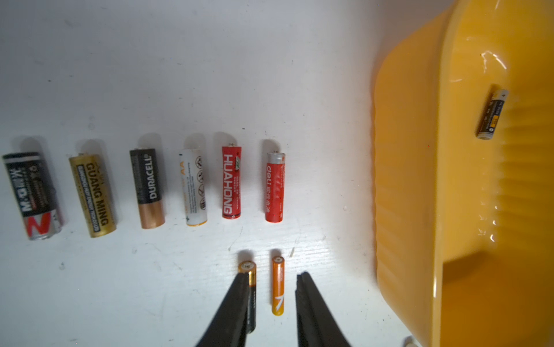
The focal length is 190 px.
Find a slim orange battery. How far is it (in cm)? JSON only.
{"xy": [278, 285], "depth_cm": 15.2}
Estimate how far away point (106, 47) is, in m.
0.118
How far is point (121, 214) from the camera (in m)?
0.131
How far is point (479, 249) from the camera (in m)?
0.200
